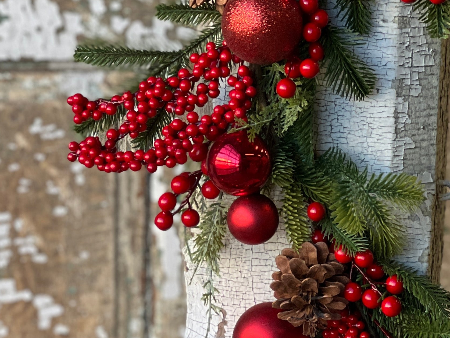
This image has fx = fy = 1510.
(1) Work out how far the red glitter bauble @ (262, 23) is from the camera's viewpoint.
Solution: About 1.065 m.
